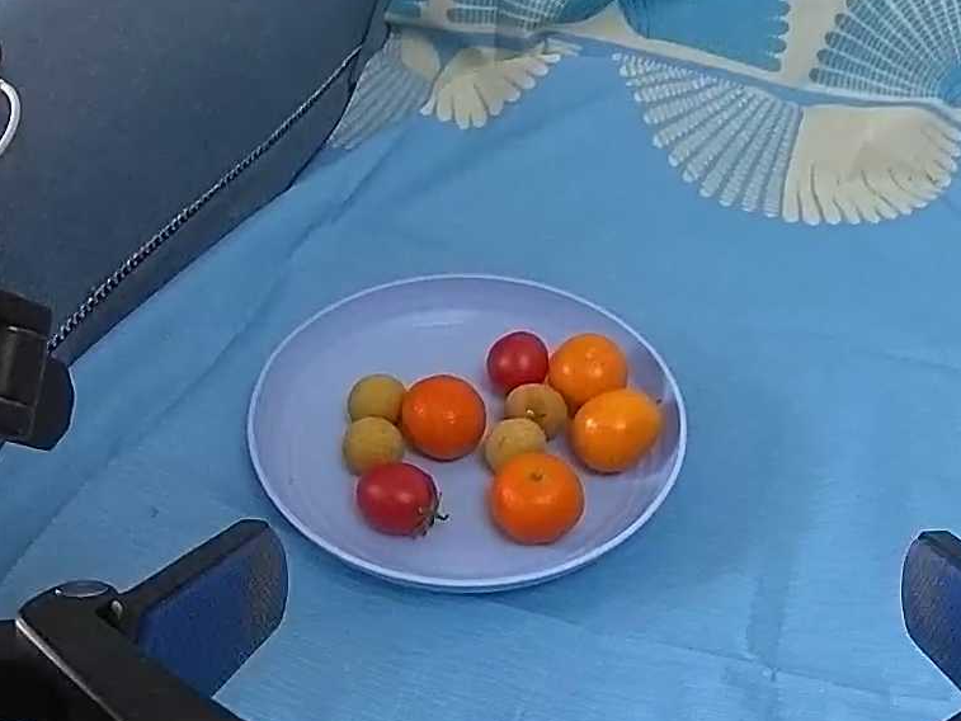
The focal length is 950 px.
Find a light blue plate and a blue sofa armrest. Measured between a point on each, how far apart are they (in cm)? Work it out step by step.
Light blue plate: pixel (418, 326), depth ≈ 47.4 cm
Blue sofa armrest: pixel (185, 52), depth ≈ 48.7 cm
Gap across the image ≈ 20.9 cm
Depth gap = 48.7 - 47.4 = 1.3 cm
Distance = √(gap across the image² + depth gap²) = √(20.9² + 1.3²) = 20.9 cm
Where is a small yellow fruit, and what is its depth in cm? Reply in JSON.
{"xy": [376, 396], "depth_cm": 41.5}
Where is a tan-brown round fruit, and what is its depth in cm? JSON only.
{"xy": [517, 436], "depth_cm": 39.8}
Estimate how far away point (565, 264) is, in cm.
53.8
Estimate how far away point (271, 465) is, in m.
0.38
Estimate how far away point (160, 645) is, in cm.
9.1
